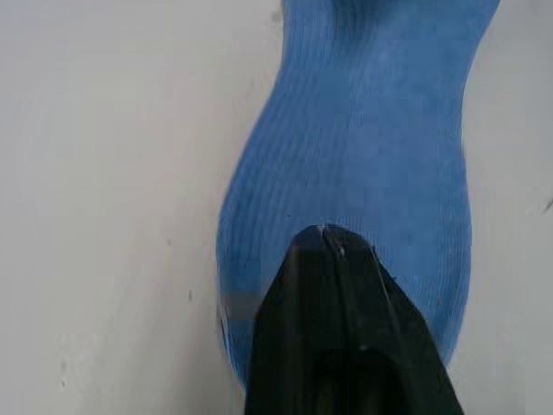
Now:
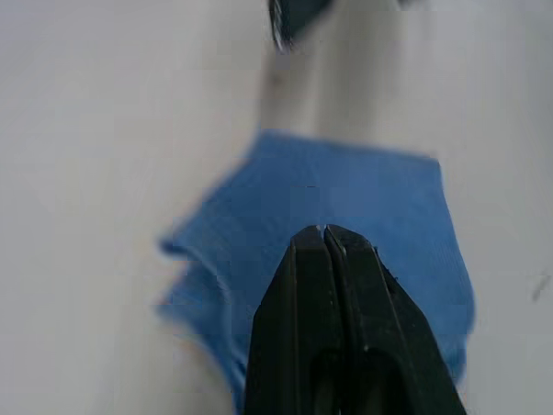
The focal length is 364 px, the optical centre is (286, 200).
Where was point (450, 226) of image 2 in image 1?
[457, 125]
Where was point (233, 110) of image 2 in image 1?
[222, 22]
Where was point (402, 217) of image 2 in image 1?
[404, 111]
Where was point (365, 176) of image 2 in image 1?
[362, 71]
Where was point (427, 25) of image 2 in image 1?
out of view
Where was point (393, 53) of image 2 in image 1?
out of view
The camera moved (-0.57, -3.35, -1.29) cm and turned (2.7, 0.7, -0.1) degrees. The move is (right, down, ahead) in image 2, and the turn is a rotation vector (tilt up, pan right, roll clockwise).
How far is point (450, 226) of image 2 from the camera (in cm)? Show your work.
In image 1: (457, 125)
Lens distortion: small
Without the rotation = (457, 125) rotated by (-2.7, -0.7, 0.1) degrees = (450, 143)
Parallax in y = 143 - 226 = -83 px
Pixels from centre = 143 - 200 = -57 px
Depth = (focal length · move down - pixels from centre · move ahead) / parallax = (364 · (-3.35) - (-57) · (-1.29)) / (-83) = (-1219.4 - 73.53) / (-83) = -1292.93 / (-83) = 15.6 cm
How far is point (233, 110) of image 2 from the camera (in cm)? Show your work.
In image 1: (222, 22)
Lens distortion: small
Without the rotation = (222, 22) rotated by (-2.7, -0.7, 0.1) degrees = (219, 42)
Parallax in y = 42 - 110 = -68 px
Pixels from centre = 42 - 200 = -158 px
Depth = (focal length · move down - pixels from centre · move ahead) / parallax = (364 · (-3.35) - (-158) · (-1.29)) / (-68) = (-1219.4 - 203.82) / (-68) = -1423.22 / (-68) = 20.9 cm
